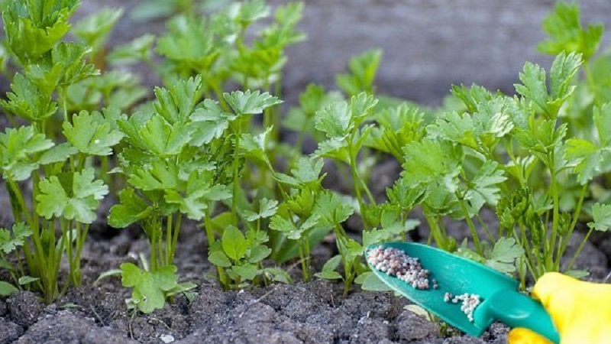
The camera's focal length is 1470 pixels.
Depth of the point at (34,11) from the viewer?
That's 38.6 inches.
Let me know the depth of the leaf stem at (236,172).
Around 38.8 inches.
Distance of the green leaf at (71,197) from the lens?
The camera is 37.6 inches from the green leaf at (71,197).
What distance is the point at (184,111) from the camera at?
I'd say 38.2 inches.
How much distance separates the camera from the thin green stalk at (553,225)?
Approximately 38.3 inches.
Checking: how far is the point at (172,99) from my camera right now?
Looks like 38.3 inches.
